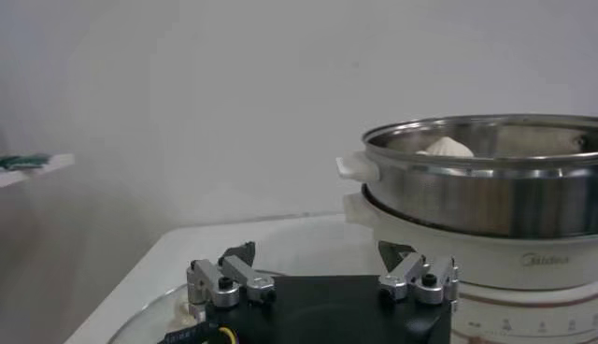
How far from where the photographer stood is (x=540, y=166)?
0.801ft

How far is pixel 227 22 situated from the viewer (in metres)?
0.61

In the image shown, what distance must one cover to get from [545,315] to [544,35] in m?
0.60

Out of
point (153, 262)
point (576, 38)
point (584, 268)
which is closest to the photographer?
point (584, 268)

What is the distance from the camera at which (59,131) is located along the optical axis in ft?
2.17

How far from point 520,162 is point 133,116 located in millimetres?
688

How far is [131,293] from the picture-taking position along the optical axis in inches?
19.43

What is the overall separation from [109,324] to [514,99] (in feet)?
2.80

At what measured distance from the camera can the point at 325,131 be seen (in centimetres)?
67.1

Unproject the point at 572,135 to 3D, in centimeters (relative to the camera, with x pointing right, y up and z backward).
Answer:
(35.9, 5.3, -40.3)

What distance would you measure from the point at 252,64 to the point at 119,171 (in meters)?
0.39

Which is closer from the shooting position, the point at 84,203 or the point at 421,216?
the point at 421,216

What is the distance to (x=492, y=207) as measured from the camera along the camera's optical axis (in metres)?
0.26

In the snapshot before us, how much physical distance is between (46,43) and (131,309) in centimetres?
55.6

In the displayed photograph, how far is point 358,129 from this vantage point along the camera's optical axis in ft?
2.20

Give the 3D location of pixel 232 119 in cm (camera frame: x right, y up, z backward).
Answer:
(-15.0, 12.0, -66.2)

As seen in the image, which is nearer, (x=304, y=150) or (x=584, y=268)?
(x=584, y=268)

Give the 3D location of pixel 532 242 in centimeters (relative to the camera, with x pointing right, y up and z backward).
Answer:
(19.9, -5.8, -26.2)

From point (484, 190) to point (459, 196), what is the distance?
21 mm

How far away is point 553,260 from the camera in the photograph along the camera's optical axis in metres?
0.27

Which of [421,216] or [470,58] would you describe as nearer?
[421,216]

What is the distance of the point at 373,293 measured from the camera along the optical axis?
0.16 metres

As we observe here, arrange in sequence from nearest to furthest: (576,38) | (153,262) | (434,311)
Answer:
(434,311) < (153,262) < (576,38)
